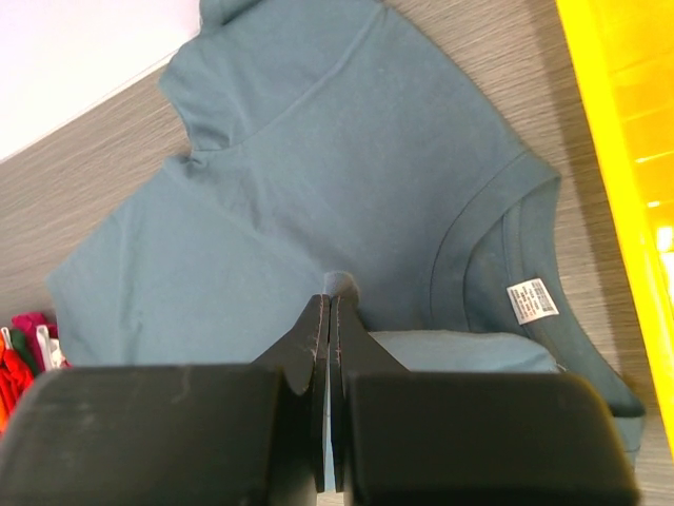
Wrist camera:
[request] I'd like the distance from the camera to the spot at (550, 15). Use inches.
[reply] The depth is 10.2 inches.
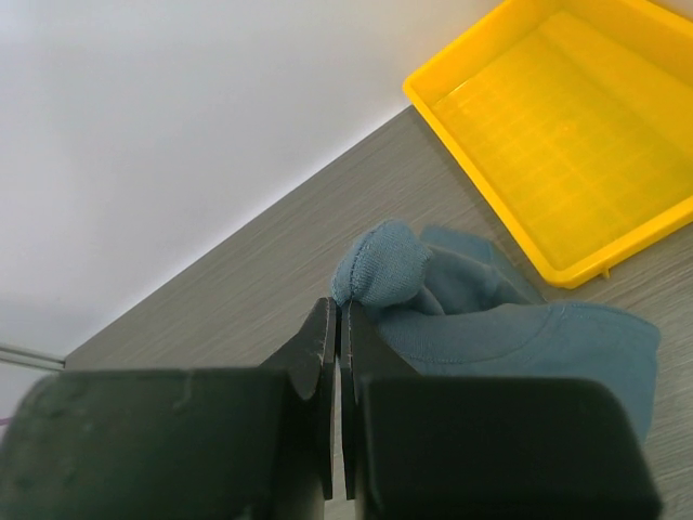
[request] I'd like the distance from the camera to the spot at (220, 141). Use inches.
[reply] The depth is 25.3 inches.
